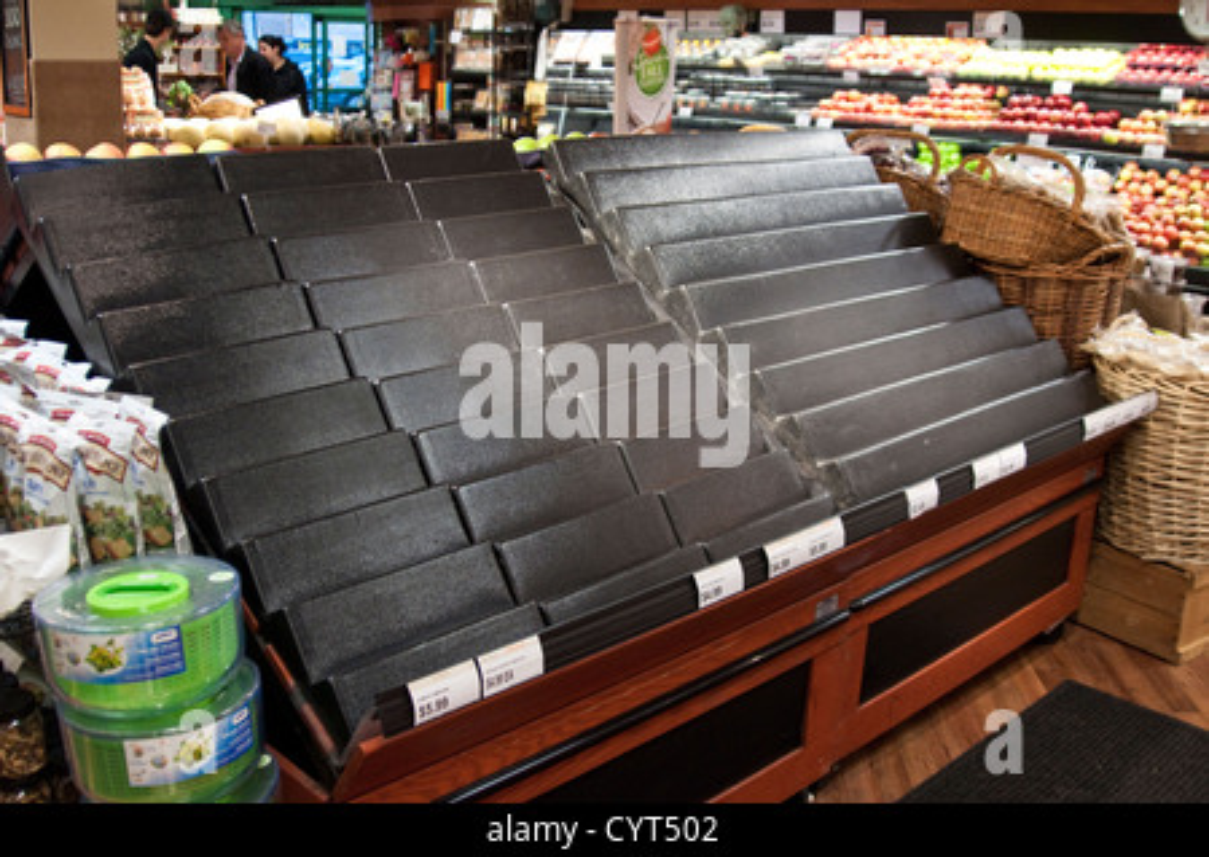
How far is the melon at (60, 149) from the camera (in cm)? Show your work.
Edge pixels: (43, 153), (81, 152)
Physical size ~ 10.4 cm
Apparent size = sqrt((81 - 43)**2 + (153 - 152)**2) = 38 px
Focal length ~ 1100 px
Distance = focal length * physical size / apparent size = 1100 * 10.4 / 38 = 301.1 cm
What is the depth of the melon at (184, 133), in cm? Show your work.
Edge pixels: (165, 132), (206, 132)
Physical size ~ 14.1 cm
Apparent size = 206 - 165 = 41 px
Distance = focal length * physical size / apparent size = 1100 * 14.1 / 41 = 378.3 cm
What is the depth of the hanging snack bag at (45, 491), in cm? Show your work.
Edge pixels: (54, 422), (72, 566)
Physical size ~ 20.0 cm
Apparent size = sqrt((72 - 54)**2 + (566 - 422)**2) = 145 px
Distance = focal length * physical size / apparent size = 1100 * 20.0 / 145 = 151.7 cm
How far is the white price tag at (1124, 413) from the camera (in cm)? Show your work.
Edge pixels: (1083, 429), (1157, 399)
Physical size ~ 21.0 cm
Apparent size = sqrt((1157 - 1083)**2 + (429 - 399)**2) = 80 px
Distance = focal length * physical size / apparent size = 1100 * 21.0 / 80 = 288.8 cm
